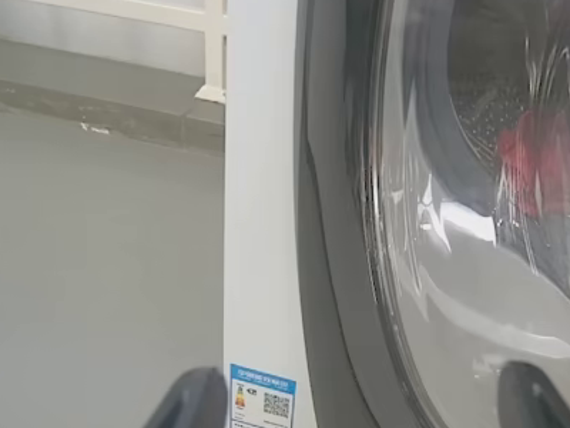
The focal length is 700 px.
Input: What's the range from the camera to pixel (63, 160), in cm?
Output: 132 centimetres
Input: What's the range from the camera to pixel (22, 317), in cm?
Output: 92 centimetres
Input: What's the range from the camera to pixel (278, 213), in cm?
Output: 56 centimetres
Input: What's the range from the camera to pixel (255, 194), in cm?
Output: 56 centimetres
Input: What's the range from the camera to pixel (287, 380), in cm?
Output: 64 centimetres
Input: What's the range from the camera to pixel (163, 218), in cm?
Output: 114 centimetres
Input: If you measured straight from pixel (63, 160) to pixel (278, 213) with a ruler, what would you get, in cm?
Output: 86 centimetres
Input: Estimate the camera's range to pixel (188, 190). (Unit: cm)
Output: 122 centimetres
